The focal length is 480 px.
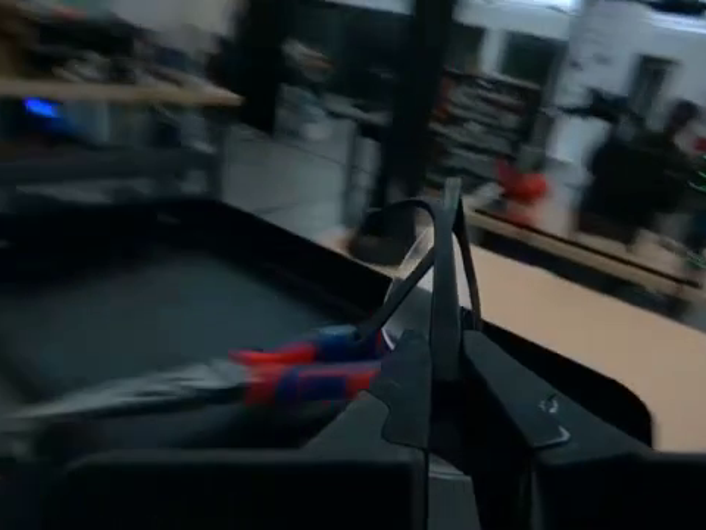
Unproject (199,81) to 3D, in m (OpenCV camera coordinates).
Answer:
(-0.743, -0.894, 2.418)

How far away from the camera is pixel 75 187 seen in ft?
7.194

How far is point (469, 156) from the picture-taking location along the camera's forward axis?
499.9 centimetres

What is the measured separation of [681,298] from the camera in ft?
5.717

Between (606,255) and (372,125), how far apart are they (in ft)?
4.749

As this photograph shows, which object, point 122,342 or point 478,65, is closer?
point 122,342

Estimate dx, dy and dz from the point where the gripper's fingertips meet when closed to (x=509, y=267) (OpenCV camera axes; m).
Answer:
(0.506, -0.012, 1.464)

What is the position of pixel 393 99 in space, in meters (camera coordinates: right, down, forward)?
(0.114, -0.456, 1.321)

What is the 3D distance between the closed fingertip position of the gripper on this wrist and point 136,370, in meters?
0.232

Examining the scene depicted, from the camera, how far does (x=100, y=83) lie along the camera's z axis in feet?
6.665

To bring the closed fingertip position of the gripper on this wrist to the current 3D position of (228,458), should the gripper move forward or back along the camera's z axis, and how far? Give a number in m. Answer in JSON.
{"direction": "back", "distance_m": 0.071}

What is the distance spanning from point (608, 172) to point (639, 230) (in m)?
0.292

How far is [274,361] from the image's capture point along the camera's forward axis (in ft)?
0.856

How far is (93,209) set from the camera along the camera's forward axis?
1.286ft

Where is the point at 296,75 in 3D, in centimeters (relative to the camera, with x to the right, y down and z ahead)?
(-53.5, -182.9, 471.9)

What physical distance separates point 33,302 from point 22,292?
0.015m

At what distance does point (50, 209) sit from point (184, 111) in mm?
2281

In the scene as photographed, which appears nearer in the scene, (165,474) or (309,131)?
(165,474)

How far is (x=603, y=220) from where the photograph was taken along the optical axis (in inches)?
80.60

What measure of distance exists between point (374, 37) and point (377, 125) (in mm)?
455

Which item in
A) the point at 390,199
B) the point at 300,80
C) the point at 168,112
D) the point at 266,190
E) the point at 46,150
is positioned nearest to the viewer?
the point at 390,199

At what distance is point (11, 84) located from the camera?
179.3cm

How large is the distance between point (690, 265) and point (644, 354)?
109.3 cm

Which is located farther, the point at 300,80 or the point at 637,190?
the point at 300,80

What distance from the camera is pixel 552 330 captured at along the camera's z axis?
3.975 feet

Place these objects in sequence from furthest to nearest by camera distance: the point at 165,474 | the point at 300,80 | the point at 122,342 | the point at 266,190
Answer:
the point at 300,80 > the point at 266,190 > the point at 122,342 > the point at 165,474

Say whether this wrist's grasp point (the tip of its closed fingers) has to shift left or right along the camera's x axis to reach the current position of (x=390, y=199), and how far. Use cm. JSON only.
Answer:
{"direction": "right", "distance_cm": 9.4}
